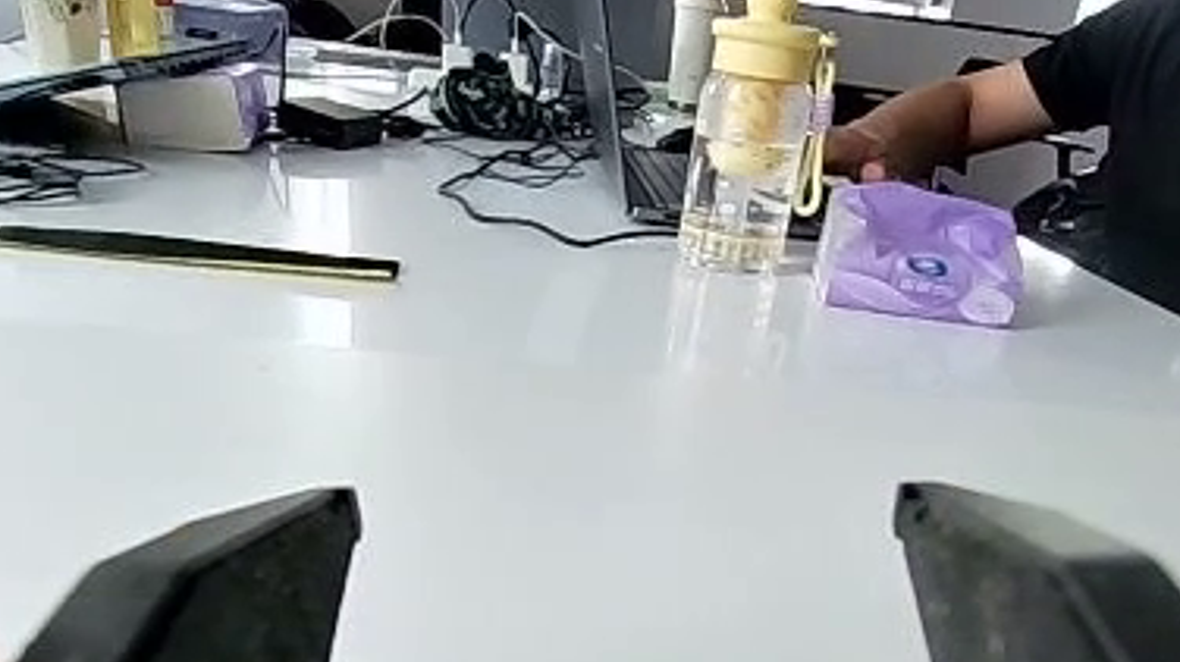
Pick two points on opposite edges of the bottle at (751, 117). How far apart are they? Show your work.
Real size ≈ 8.4 cm
Edge pixels: (701, 110), (825, 129)
Size in the image = √((825 − 701)² + (129 − 110)²) = 125 px
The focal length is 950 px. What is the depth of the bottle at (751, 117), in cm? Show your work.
Depth = focal length × real size / size in the image = 950 × 8.4 / 125 = 63.8 cm
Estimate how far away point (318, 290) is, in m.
0.50
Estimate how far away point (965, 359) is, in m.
0.54
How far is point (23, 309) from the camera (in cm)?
42.7
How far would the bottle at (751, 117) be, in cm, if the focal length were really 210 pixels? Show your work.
Depth = focal length × real size / size in the image = 210 × 8.4 / 125 = 14.1 cm
